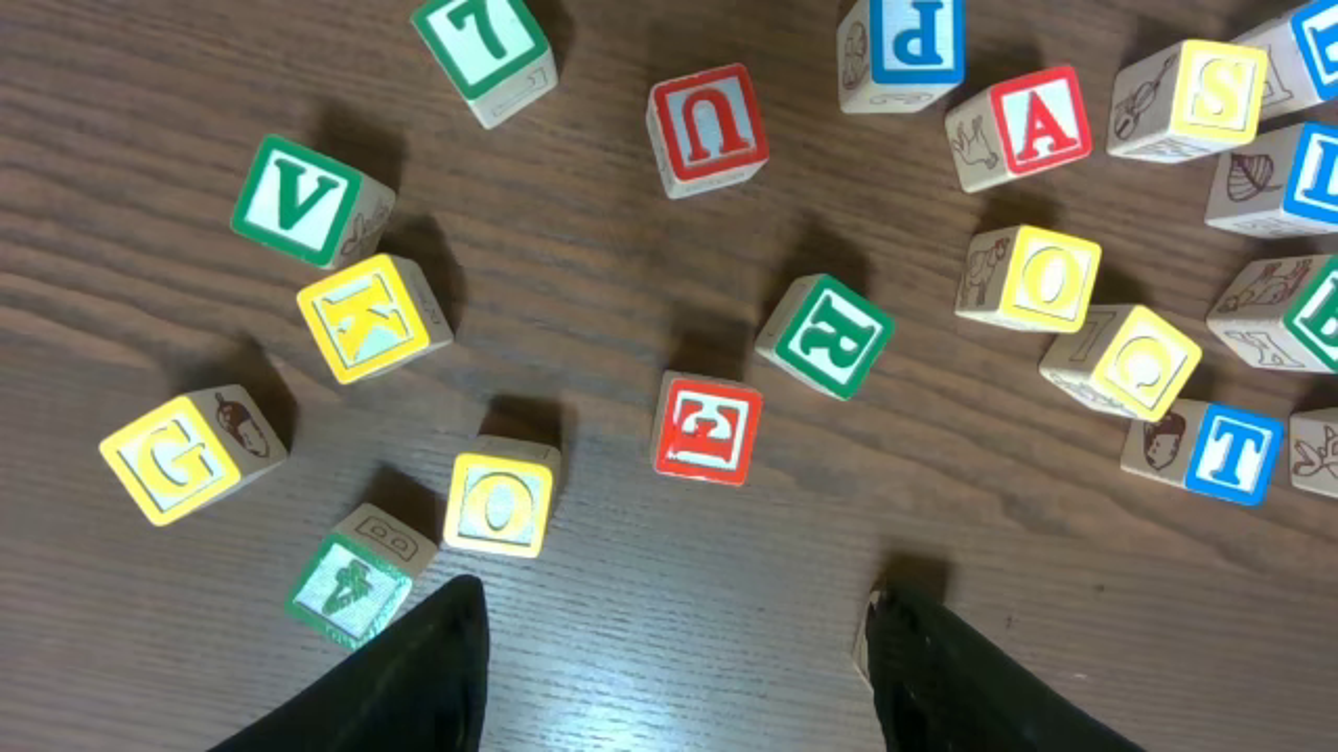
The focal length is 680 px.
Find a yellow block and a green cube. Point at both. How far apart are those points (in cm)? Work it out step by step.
Yellow block: pixel (164, 452), depth ≈ 19.6 cm
Green cube: pixel (824, 335), depth ≈ 21.0 cm
Gap in the image plane ≈ 19.9 cm
Depth gap = 21.0 - 19.6 = 1.4 cm
Straight-line distance = √(gap in the image plane² + depth gap²) = √(19.9² + 1.4²) = 19.9 cm
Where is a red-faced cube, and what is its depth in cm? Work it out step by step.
Location: (703, 115)
Opposite edges: (692, 77), (721, 186)
Size in the image = √((721 - 692)² + (186 - 77)²) = 113 px
Physical size ≈ 3.3 cm
Distance = focal length × physical size / size in the image = 680 × 3.3 / 113 = 19.9 cm
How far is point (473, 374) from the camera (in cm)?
23.2
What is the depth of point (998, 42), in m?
0.237
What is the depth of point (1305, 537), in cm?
26.5
